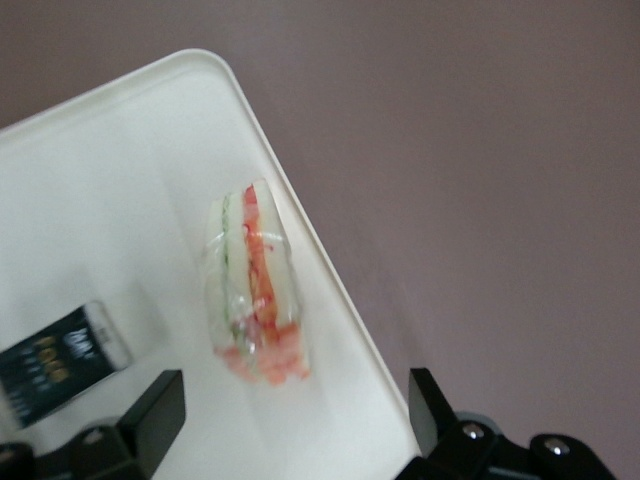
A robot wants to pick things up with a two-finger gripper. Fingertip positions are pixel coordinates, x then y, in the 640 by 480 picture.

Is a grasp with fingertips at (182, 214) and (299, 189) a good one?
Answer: No

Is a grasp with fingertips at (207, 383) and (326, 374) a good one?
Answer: No

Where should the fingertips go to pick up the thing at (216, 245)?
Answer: [[190, 291], [311, 273]]

